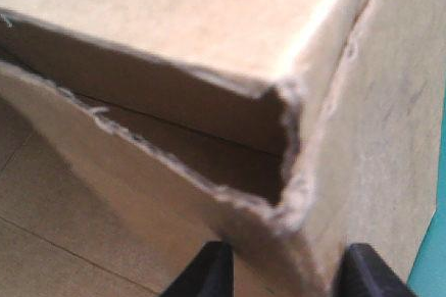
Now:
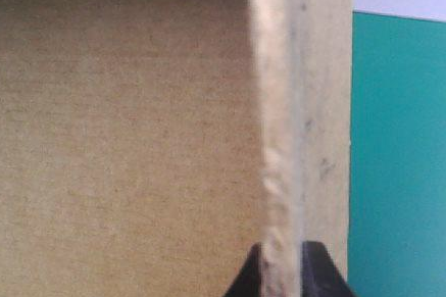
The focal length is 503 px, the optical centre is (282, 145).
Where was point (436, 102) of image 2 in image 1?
out of view
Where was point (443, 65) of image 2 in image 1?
out of view
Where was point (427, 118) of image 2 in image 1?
out of view
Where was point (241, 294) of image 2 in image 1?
on the gripper
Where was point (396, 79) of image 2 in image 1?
out of view
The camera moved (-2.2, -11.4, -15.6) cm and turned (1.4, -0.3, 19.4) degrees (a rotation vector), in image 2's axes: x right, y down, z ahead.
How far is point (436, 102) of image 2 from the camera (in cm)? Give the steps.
Match in image 1: out of view, so can't triangulate
Estimated depth ≈ 51.3 cm
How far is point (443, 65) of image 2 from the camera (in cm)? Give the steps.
Match in image 1: out of view, so can't triangulate
Estimated depth ≈ 53.1 cm
